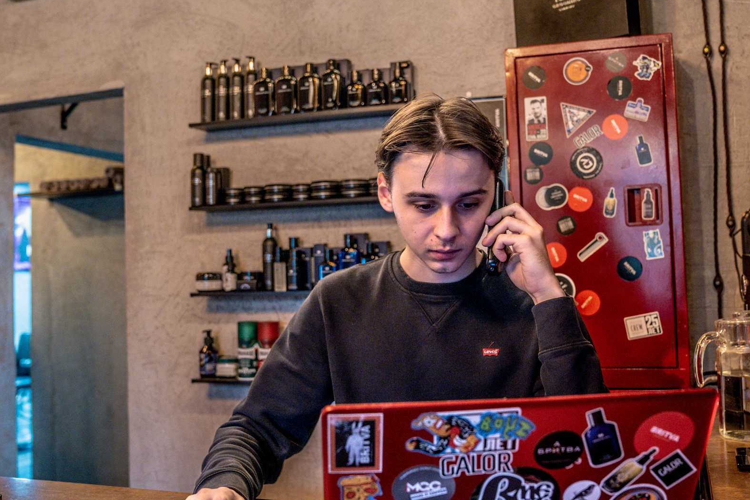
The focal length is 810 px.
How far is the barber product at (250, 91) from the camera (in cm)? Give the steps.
Edges: (251, 56), (249, 118)
Physical size ≈ 19.0 cm
Size in the image = √((251 - 249)² + (118 - 56)²) = 62 px
Distance from the camera = focal length · physical size / size in the image = 810 · 19.0 / 62 = 248.2 cm
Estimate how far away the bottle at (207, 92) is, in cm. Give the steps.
Edges: (208, 61), (208, 122)
Physical size ≈ 19.0 cm
Size in the image = 122 - 61 = 61 px
Distance from the camera = focal length · physical size / size in the image = 810 · 19.0 / 61 = 252.3 cm
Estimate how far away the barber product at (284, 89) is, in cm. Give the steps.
Edges: (285, 65), (284, 114)
Physical size ≈ 14.7 cm
Size in the image = √((285 - 284)² + (114 - 65)²) = 49 px
Distance from the camera = focal length · physical size / size in the image = 810 · 14.7 / 49 = 243.0 cm
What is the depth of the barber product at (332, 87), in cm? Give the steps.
Edges: (332, 58), (332, 109)
Physical size ≈ 14.9 cm
Size in the image = 109 - 58 = 51 px
Distance from the camera = focal length · physical size / size in the image = 810 · 14.9 / 51 = 236.6 cm
